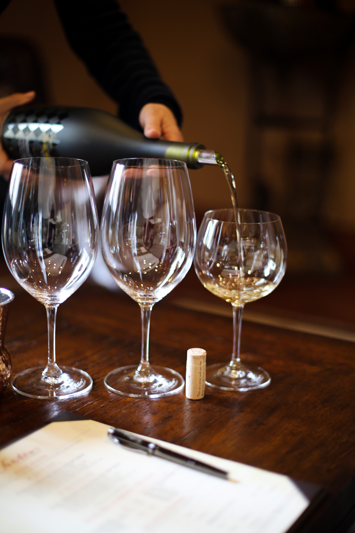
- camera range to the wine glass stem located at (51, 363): 0.852m.
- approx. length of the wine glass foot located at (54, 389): 0.077m.
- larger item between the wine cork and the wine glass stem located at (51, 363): The wine glass stem.
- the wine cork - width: 0.018m.
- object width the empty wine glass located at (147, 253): 0.084m.
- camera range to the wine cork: 0.827m.
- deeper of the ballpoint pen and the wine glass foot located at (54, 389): The wine glass foot.
